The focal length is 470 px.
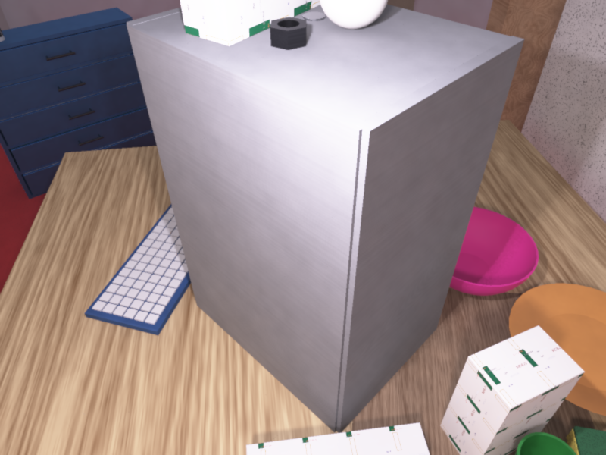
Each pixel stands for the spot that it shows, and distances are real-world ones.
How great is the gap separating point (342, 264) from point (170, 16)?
319 millimetres

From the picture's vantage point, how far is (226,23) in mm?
411

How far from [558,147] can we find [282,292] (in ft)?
3.002

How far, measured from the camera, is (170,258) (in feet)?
2.716

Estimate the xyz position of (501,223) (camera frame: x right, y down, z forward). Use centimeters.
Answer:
(35.5, -0.7, 83.4)

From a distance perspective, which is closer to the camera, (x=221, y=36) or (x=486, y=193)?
(x=221, y=36)

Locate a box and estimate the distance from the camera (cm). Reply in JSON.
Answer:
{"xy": [508, 393], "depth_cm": 47.3}

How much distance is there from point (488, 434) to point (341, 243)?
0.299 metres

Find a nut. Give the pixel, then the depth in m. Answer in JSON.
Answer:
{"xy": [288, 35], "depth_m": 0.409}

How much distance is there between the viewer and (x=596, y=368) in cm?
67.1

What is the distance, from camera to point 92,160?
109.4cm

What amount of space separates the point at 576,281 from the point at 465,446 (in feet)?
1.310

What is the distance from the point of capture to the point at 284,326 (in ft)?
1.829

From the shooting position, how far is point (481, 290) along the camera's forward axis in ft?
2.346

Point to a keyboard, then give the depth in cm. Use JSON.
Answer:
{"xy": [146, 281], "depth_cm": 79.1}

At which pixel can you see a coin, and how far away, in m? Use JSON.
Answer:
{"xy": [313, 16], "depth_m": 0.480}

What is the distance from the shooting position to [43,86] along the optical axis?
192.4cm

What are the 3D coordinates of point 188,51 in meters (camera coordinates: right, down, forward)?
(-0.103, -0.158, 0.418)

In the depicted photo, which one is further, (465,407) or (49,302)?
(49,302)

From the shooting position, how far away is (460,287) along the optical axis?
72.8 centimetres

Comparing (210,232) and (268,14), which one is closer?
(268,14)
